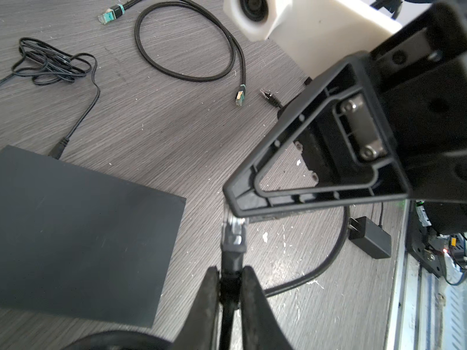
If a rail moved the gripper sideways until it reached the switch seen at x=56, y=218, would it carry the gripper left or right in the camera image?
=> left
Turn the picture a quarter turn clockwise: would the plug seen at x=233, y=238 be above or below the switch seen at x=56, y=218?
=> below
